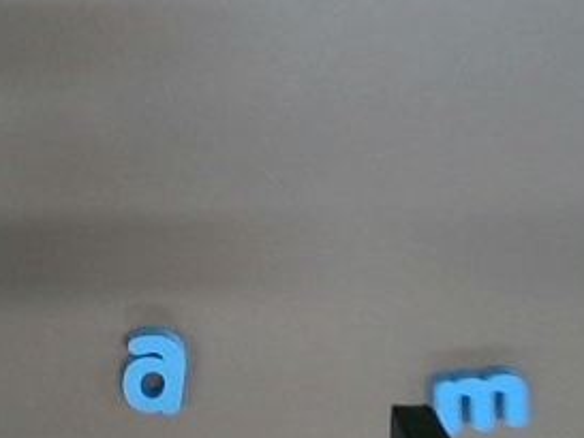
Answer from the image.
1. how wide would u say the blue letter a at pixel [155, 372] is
24 mm.
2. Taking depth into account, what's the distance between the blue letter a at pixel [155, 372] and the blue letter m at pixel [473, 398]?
127 mm.
